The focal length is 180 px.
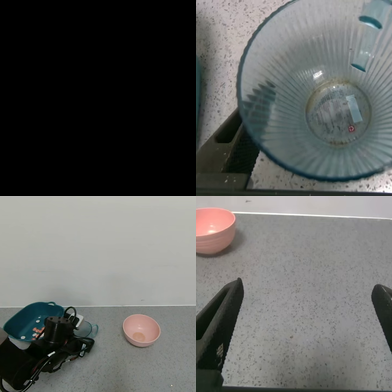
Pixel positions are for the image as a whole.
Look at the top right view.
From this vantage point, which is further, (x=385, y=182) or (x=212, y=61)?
(x=212, y=61)

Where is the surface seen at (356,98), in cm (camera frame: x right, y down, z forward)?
(5.6, 0.1, 15.2)

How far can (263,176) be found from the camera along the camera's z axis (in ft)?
0.570

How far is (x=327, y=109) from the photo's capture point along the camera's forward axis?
158 mm

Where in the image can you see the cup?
(338, 65)

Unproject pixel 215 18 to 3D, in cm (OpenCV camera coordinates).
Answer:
(-9.8, -10.1, 23.7)

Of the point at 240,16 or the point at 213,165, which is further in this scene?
the point at 240,16

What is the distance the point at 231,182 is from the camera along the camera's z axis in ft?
0.212

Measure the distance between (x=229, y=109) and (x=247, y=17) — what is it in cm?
11.4

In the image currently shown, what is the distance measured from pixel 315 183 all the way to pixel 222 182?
11.6cm

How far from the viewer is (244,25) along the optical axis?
0.729 feet

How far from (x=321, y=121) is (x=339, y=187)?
6.1 cm

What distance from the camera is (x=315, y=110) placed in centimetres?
16.1

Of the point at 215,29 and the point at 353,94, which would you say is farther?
the point at 215,29

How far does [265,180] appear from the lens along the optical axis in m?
0.172

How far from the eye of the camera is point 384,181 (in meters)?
0.145

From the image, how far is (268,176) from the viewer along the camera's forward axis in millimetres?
173
